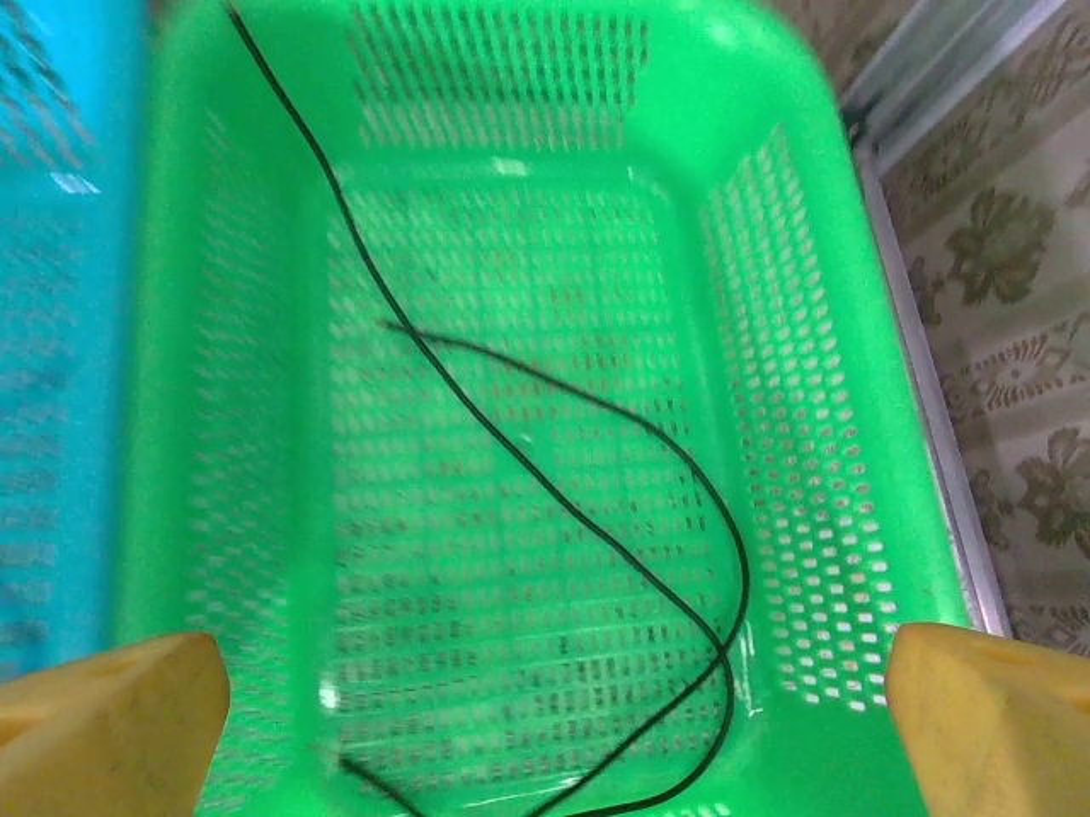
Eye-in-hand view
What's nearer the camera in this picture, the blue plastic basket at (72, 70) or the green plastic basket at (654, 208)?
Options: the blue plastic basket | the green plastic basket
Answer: the blue plastic basket
